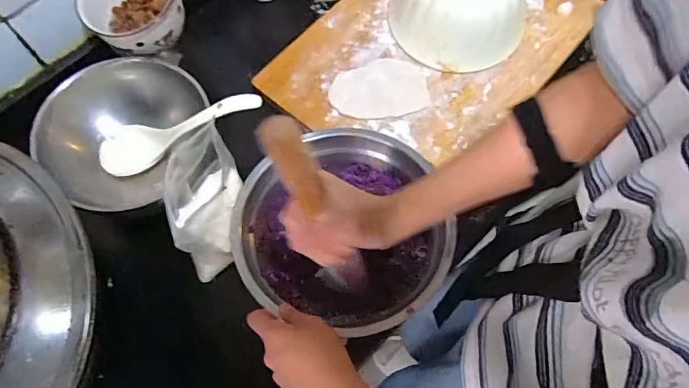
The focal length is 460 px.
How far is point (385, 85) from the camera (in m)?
0.601
